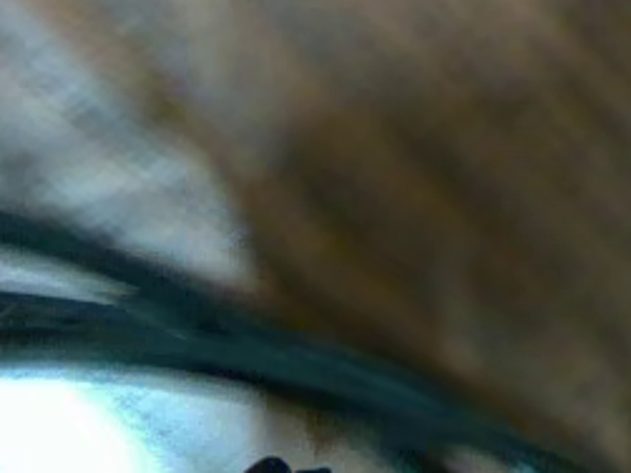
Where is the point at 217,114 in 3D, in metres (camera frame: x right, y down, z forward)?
(-0.011, -0.014, 0.099)

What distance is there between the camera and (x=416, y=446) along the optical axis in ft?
0.365

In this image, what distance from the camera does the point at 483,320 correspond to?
0.349ft

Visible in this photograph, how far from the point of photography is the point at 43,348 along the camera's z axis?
106mm

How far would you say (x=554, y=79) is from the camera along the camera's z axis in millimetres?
98

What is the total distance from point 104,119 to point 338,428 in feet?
0.157

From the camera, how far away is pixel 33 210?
102 millimetres

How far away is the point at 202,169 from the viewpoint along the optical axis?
101 mm

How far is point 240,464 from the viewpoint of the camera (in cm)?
11.1

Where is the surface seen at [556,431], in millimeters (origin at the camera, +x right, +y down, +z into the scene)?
(34, 28, 111)

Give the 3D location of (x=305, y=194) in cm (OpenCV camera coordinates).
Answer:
(-0.1, -0.5, 10.1)

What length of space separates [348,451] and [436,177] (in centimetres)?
3.9

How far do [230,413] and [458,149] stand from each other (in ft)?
0.145

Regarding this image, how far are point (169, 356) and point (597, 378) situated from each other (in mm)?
56

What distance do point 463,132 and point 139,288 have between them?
0.043 metres

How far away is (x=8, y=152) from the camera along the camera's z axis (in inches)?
3.93

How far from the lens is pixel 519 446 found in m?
0.112
